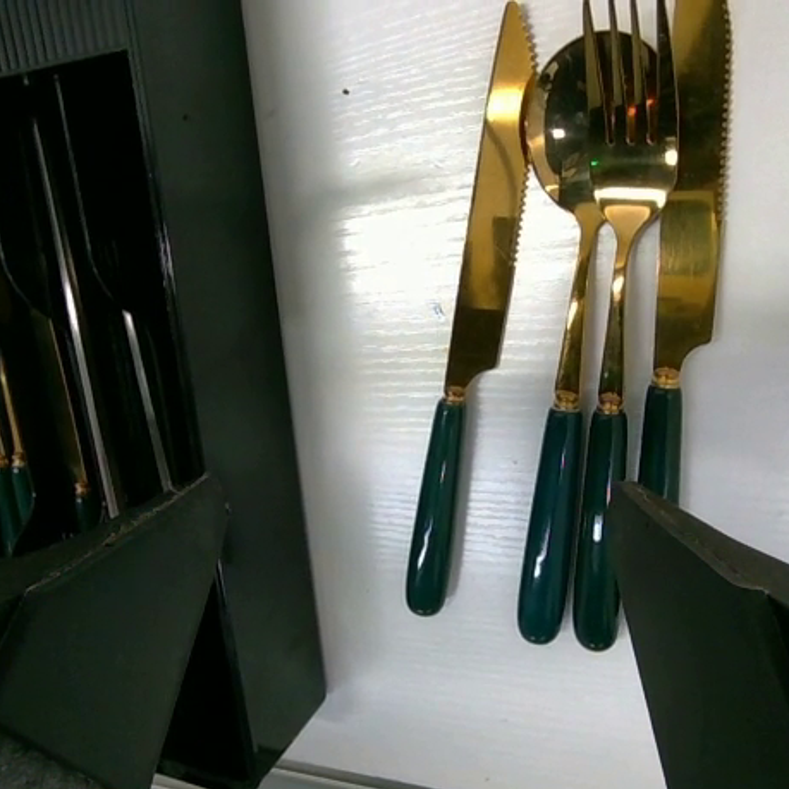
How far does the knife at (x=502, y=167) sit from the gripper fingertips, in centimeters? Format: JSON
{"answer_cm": 10.6}
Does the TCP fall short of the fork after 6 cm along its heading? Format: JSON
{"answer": true}
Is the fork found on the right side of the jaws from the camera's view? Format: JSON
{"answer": true}
